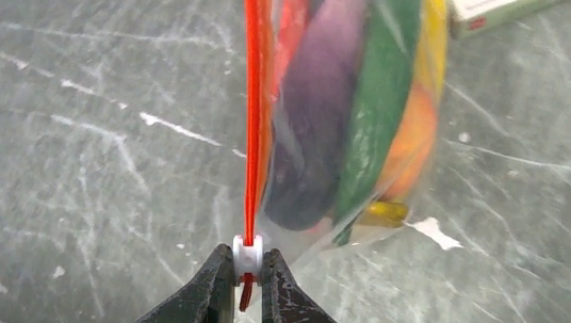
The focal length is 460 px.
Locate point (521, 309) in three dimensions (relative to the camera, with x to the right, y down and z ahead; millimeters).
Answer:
(175, 110, 337)

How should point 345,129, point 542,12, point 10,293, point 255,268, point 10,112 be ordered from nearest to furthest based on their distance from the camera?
point 255,268, point 345,129, point 542,12, point 10,293, point 10,112

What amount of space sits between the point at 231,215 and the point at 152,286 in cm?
9.9

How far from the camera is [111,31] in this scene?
0.512 m

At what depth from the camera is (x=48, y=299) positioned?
43.8 cm

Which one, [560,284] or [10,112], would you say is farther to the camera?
[10,112]

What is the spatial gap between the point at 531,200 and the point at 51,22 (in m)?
0.533

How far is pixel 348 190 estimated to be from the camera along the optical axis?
0.232 meters

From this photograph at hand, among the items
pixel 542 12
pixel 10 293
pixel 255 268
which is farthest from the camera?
pixel 10 293

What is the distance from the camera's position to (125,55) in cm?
49.8

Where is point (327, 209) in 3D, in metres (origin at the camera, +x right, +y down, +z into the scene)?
(0.020, 0.024, 0.226)

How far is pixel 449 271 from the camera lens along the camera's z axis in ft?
1.170

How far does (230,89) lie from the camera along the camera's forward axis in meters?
0.454

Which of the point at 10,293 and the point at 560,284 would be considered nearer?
the point at 560,284

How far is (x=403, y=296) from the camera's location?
35.9 cm

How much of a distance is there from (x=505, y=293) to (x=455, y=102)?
0.519 ft

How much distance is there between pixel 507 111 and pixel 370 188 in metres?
0.203

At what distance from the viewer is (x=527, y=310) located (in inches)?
13.21

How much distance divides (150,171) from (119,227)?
0.063 metres

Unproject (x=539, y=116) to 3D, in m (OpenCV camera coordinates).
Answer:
(0.202, -0.035, 0.374)

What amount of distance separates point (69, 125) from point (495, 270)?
1.428 ft

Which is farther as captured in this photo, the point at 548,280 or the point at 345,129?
the point at 548,280

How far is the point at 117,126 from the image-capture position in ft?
1.557
